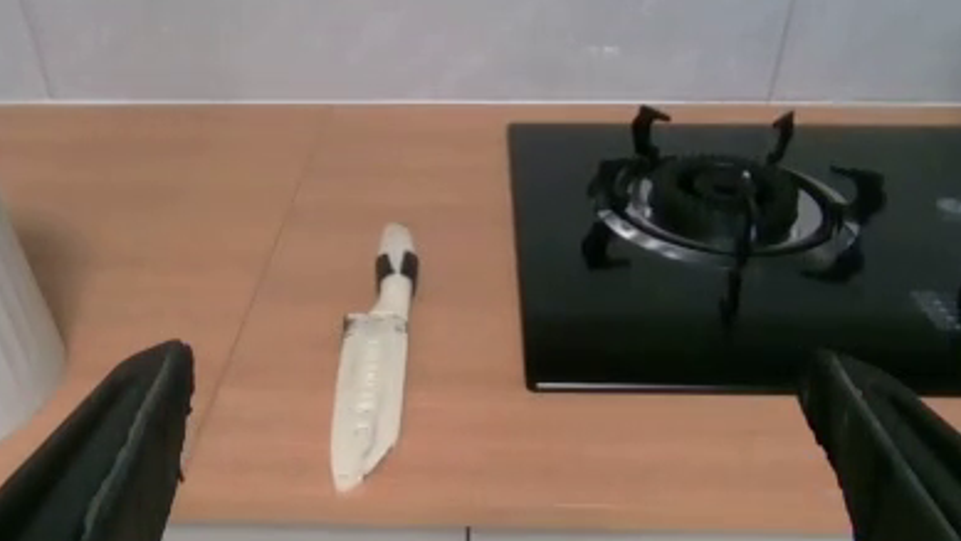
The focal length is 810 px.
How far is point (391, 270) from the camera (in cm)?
52.4
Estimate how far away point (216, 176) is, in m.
0.654
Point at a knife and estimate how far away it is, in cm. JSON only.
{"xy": [366, 411], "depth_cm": 43.3}
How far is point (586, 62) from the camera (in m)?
0.843
